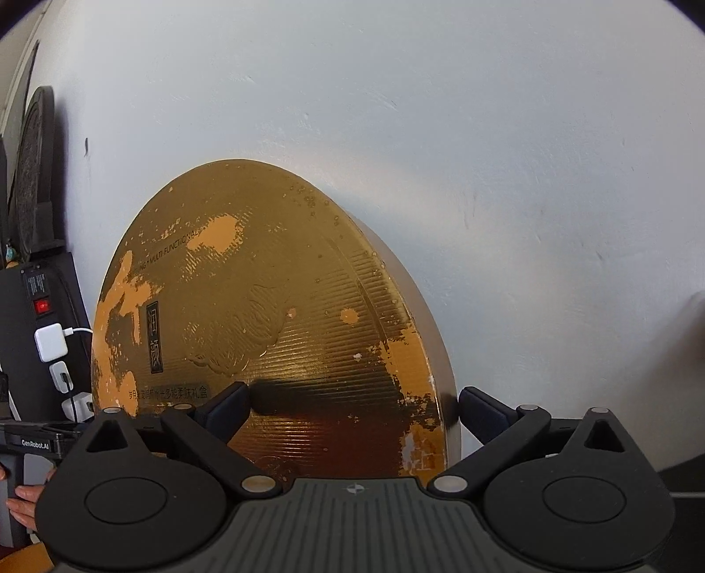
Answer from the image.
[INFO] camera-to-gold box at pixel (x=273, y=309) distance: 12.6 cm
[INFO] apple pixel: No apple visible
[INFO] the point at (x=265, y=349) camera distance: 12.7 cm
